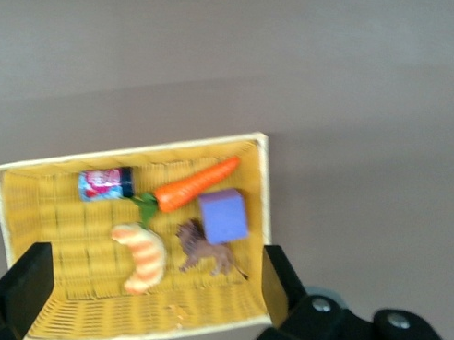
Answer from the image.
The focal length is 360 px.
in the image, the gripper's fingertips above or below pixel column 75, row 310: above
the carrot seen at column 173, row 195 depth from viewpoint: 53.8cm
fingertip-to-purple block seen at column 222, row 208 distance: 37.0cm
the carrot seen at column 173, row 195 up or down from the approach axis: down
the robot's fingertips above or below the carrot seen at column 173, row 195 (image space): below
